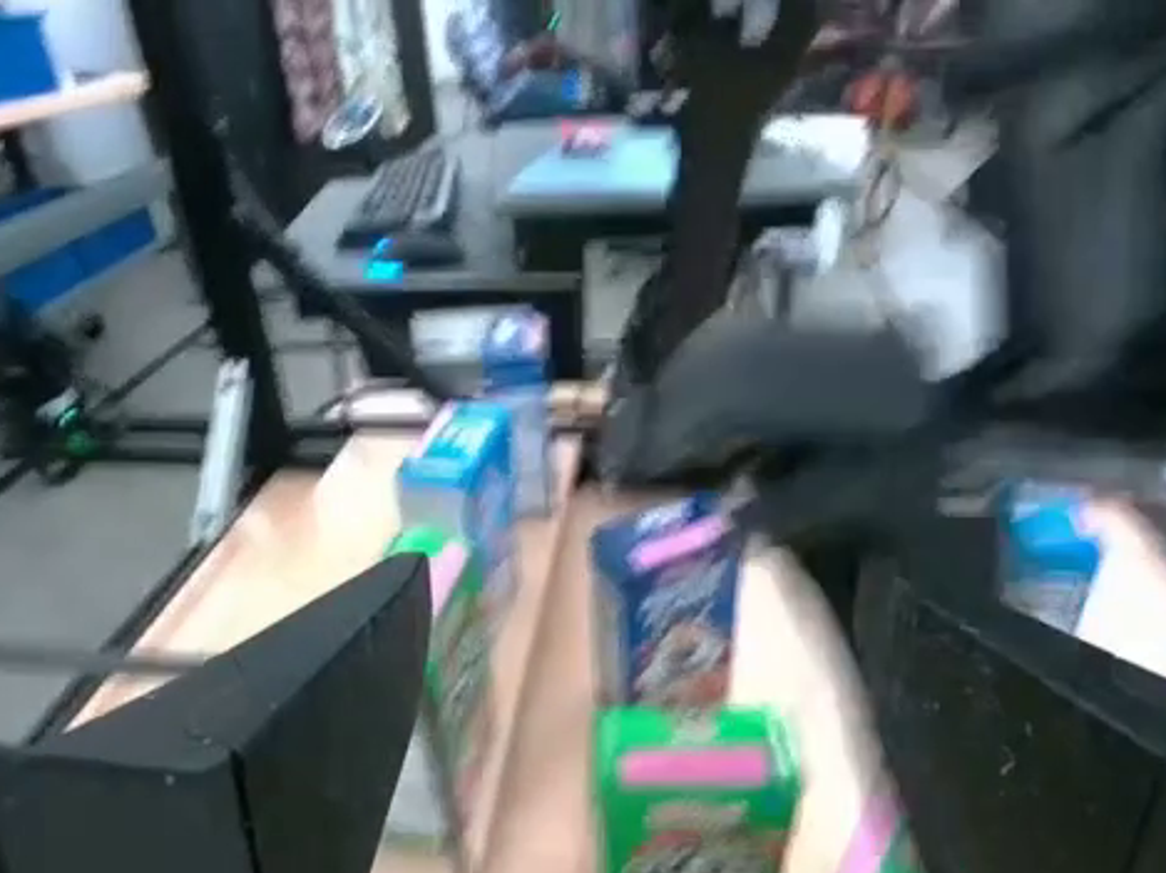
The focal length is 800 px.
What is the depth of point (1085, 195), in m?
0.132
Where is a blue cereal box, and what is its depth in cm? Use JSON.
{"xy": [453, 476], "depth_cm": 40.3}
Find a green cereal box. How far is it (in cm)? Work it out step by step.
Location: (697, 772)
Edge pixels: (597, 800), (796, 800)
Size in pixels = 796 - 597 = 199 px
True size ~ 7.5 cm
Distance from the camera = focal length * true size / size in pixels = 800 * 7.5 / 199 = 30.2 cm
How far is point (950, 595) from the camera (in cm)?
8.9
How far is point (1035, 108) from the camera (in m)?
0.142
